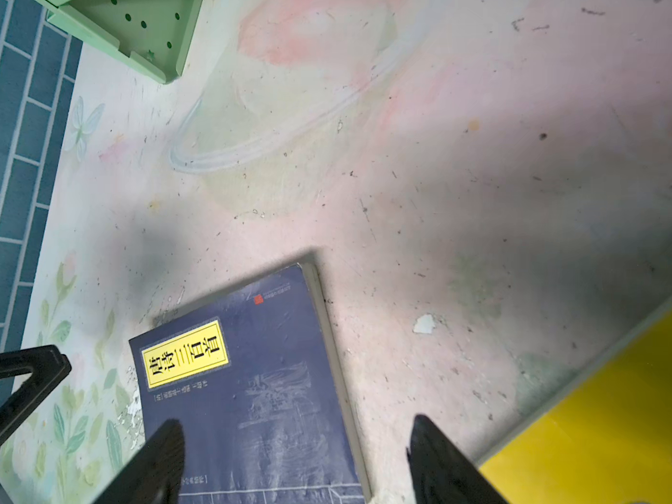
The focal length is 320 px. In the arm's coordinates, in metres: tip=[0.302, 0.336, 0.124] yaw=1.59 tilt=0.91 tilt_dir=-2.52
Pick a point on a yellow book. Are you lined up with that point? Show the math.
Yellow book: at (630, 452)
Spot straight below the gripper: (403, 384)
Offset right in the picture ≈ 0.086 m
Offset up in the picture ≈ -0.015 m
Picture right, in the arm's axes = (cos(yaw), sin(yaw)) = (cos(1.59), sin(1.59)) = (-0.019, 1.000)
Picture up, in the arm's axes = (-sin(yaw), cos(yaw)) = (-1.000, -0.019)
Move = offset right × picture right + offset up × picture up = 0.086 × (-0.019, 1.000) + (-0.015) × (-1.000, -0.019) = (0.013, 0.086) m
Target = tip + move = (0.302, 0.336) + (0.013, 0.086) = (0.315, 0.422) m
Length of the move = √(0.013² + 0.086²) = 0.087 m
Lined up (within 0.02 m)? 0.087 ≥ 0.02, so no
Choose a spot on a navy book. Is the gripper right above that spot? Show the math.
Navy book: at (239, 368)
Spot straight below the gripper: (403, 384)
Offset right in the picture ≈ -0.111 m
Offset up in the picture ≈ 0.003 m
Picture right, in the arm's axes = (cos(yaw), sin(yaw)) = (cos(1.59), sin(1.59)) = (-0.019, 1.000)
Picture up, in the arm's axes = (-sin(yaw), cos(yaw)) = (-1.000, -0.019)
Move = offset right × picture right + offset up × picture up = -0.111 × (-0.019, 1.000) + 0.003 × (-1.000, -0.019) = (-0.001, -0.111) m
Target = tip + move = (0.302, 0.336) + (-0.001, -0.111) = (0.301, 0.225) m
Length of the move = √((-0.001)² + (-0.111)²) = 0.111 m
Lined up (within 0.02 m)? 0.111 ≥ 0.02, so no
